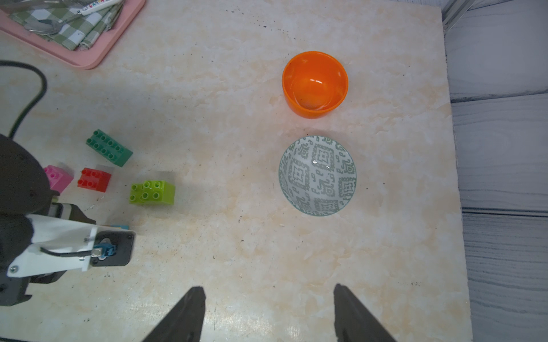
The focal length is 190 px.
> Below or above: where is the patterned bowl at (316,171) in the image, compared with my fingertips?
above
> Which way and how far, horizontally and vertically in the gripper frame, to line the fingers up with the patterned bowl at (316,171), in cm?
right by 8 cm, down by 4 cm
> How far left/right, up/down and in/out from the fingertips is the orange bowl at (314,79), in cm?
right by 8 cm, up by 9 cm, forward by 33 cm
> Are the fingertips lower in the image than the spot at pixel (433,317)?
no
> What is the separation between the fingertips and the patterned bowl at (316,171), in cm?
25 cm
